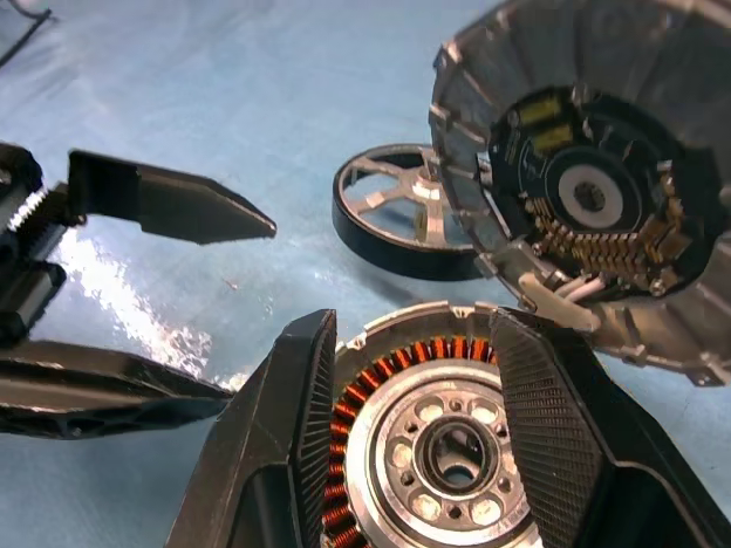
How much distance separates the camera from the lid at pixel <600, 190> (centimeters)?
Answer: ~10 cm
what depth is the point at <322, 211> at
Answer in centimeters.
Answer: ~25 cm
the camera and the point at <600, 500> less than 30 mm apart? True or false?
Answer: false
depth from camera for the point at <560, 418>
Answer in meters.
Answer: ~0.07 m
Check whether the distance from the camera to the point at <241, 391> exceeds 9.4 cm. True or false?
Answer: false
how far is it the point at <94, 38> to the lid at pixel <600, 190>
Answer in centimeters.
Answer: ~58 cm
